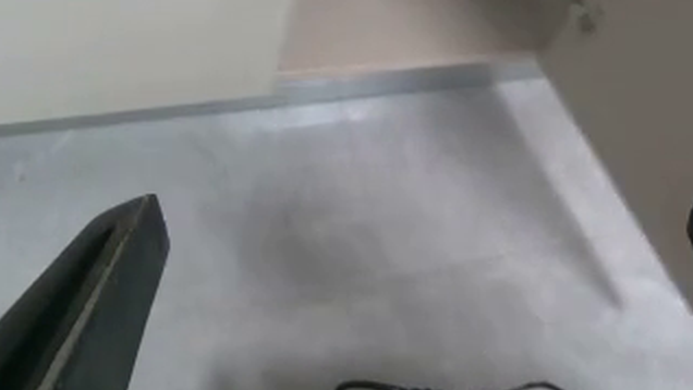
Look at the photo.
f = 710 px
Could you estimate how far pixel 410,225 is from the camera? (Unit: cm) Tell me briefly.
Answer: I'd say 94.8 cm.
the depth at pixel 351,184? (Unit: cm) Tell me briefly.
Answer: That's 94.5 cm.
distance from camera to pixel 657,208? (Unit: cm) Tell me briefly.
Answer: 85.2 cm.
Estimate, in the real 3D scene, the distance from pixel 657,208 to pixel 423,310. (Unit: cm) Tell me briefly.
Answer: Roughly 31.4 cm in a straight line.
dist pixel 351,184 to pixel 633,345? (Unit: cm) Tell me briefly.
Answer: Roughly 44.6 cm in a straight line.
